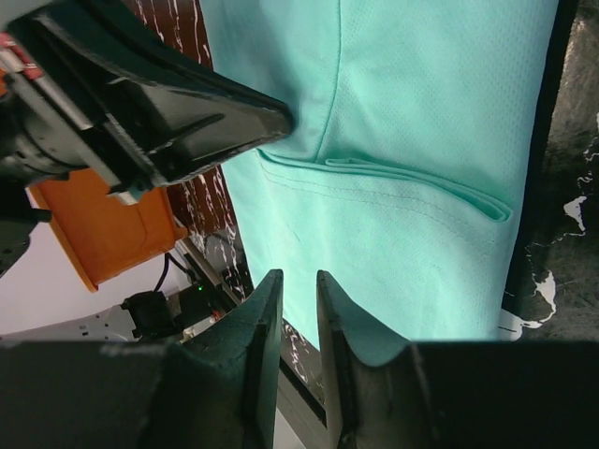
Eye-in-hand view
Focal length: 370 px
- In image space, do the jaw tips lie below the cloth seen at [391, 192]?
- yes
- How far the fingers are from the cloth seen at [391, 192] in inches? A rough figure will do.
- 2 inches
